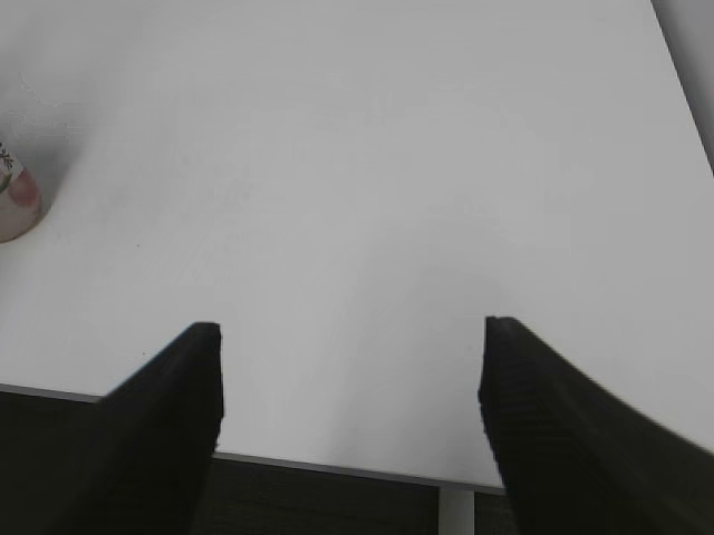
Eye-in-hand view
The bottle is located three hundred sixty-three millimetres from the end effector's fingertips.
